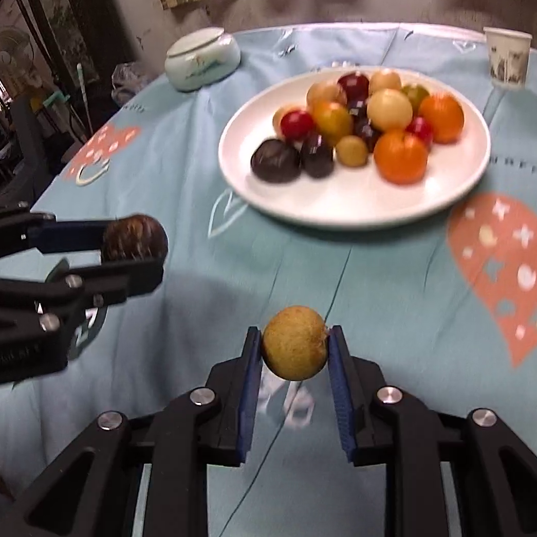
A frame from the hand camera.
Question: Which of the two, the small yellow-brown round fruit near 294,341 or the dark fruit near 276,163, is wider in reality?
(A) the dark fruit (B) the small yellow-brown round fruit
Answer: (A)

Question: Compared to the dark fruit near 276,163, which way vertically is the small yellow-brown round fruit near 294,341 in the image, down or up?
(A) up (B) down
Answer: (B)

Question: For the small yellow-brown round fruit near 294,341 to reach the dark fruit near 276,163, which depth direction relative to the camera is needed: farther or closer?
(A) farther (B) closer
Answer: (A)

